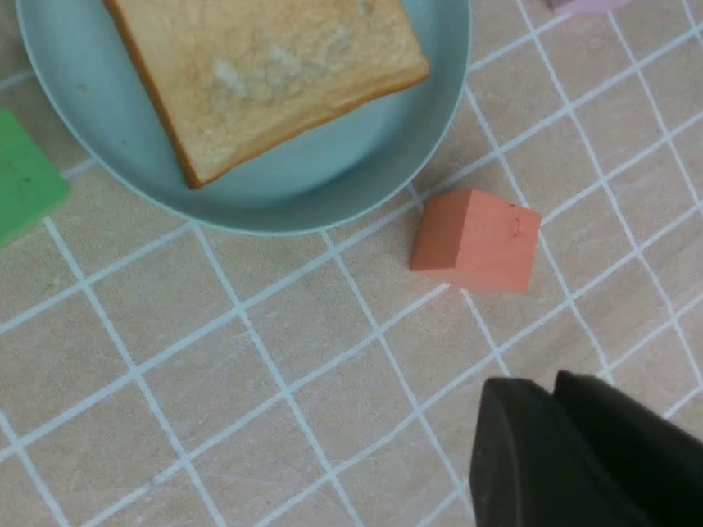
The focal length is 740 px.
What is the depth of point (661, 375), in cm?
36.6
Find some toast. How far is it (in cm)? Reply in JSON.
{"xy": [265, 31], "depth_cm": 29.3}
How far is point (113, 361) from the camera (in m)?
0.283
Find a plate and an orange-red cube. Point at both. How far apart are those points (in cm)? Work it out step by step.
Plate: at (298, 191), depth ≈ 31.1 cm
Orange-red cube: at (477, 236), depth ≈ 30.0 cm
Gap in the image plane ≈ 7.4 cm
Depth gap = 31.1 - 30.0 = 1.1 cm
Distance = √(gap in the image plane² + depth gap²) = √(7.4² + 1.1²) = 7.5 cm
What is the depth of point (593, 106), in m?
0.366
